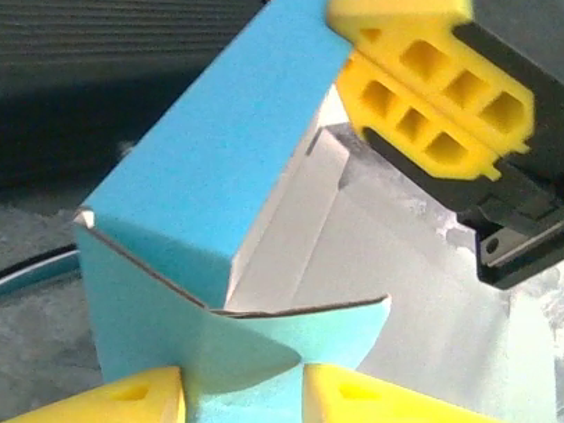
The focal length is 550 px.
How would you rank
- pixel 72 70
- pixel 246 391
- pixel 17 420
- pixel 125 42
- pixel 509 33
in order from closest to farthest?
pixel 17 420, pixel 246 391, pixel 509 33, pixel 72 70, pixel 125 42

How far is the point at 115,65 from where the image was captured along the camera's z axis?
0.643 feet

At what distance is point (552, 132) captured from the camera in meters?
0.140

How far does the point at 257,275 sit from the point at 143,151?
0.559 feet

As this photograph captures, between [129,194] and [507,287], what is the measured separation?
14.9cm

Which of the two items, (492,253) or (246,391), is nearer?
(246,391)

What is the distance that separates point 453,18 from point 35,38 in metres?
0.137

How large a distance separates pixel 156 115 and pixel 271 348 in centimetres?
15.1

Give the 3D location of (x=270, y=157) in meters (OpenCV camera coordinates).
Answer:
(-0.002, -0.011, 0.105)

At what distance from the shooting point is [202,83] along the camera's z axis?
4.66 inches

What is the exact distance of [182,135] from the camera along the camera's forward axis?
0.105 meters

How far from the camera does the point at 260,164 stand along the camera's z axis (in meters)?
0.103

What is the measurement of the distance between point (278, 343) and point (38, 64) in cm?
13.7

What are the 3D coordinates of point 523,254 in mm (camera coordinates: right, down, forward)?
(78, 14, 184)

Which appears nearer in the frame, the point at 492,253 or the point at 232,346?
the point at 232,346

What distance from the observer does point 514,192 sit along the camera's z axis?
0.157 m

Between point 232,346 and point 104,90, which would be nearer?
point 232,346

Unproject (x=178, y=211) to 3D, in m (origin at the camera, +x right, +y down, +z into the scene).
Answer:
(-0.017, 0.000, 0.090)

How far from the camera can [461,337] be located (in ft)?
1.069

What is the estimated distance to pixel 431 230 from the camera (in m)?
0.373

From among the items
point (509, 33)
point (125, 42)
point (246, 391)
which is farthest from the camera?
point (125, 42)

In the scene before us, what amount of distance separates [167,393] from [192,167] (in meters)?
0.040

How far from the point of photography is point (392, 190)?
1.233 ft
